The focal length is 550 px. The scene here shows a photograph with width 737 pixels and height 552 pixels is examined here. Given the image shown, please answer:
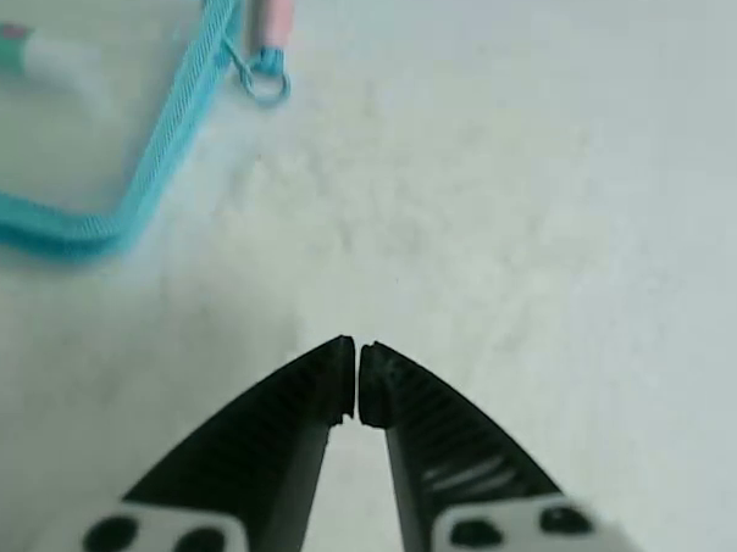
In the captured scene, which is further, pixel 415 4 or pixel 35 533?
pixel 415 4

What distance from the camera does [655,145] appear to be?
0.874ft

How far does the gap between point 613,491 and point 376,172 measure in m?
0.155

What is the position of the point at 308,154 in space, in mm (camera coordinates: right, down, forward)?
(-25, -52, 233)

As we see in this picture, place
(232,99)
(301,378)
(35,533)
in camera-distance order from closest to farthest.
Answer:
(301,378), (35,533), (232,99)

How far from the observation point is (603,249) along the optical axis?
23.8 cm

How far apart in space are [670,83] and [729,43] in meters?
0.057

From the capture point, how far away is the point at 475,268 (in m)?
0.225

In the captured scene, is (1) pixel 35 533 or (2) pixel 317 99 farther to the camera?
(2) pixel 317 99

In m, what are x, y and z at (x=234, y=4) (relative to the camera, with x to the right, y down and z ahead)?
(-0.060, -0.122, 0.250)

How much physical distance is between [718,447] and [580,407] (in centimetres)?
5.8

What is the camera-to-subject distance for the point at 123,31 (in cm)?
24.0

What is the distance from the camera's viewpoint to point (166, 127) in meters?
0.220

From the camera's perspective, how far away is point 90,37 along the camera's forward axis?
0.236m

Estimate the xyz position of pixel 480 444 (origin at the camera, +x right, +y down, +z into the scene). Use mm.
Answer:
(20, 30, 98)

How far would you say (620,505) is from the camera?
0.198 meters

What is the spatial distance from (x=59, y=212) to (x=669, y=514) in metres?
0.248

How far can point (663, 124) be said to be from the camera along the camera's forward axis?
0.272 m

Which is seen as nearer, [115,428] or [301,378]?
[301,378]

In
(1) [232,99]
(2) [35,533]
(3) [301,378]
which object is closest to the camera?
(3) [301,378]

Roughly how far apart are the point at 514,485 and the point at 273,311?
133mm

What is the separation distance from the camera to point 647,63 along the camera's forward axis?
0.287m

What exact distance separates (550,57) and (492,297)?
13.8cm
